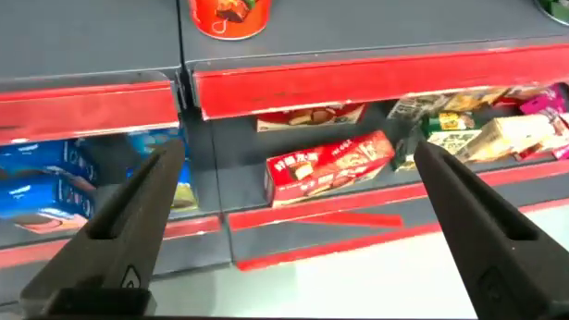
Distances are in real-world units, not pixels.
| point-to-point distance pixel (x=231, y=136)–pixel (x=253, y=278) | 24 inches |
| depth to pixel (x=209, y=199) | 24 inches |
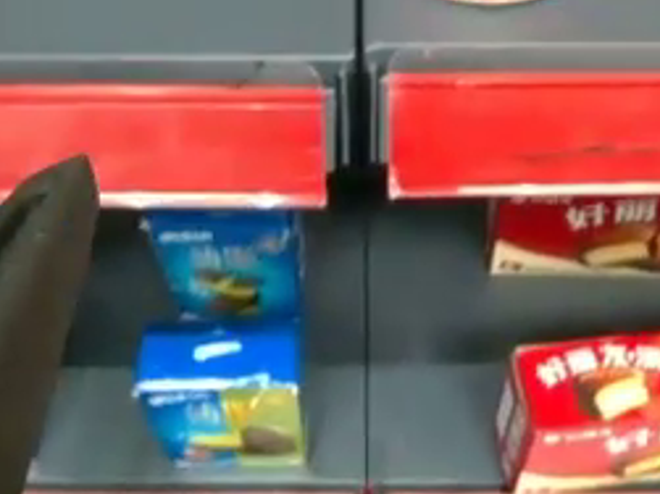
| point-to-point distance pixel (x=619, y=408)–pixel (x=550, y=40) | 13 inches |
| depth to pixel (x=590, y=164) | 11 inches |
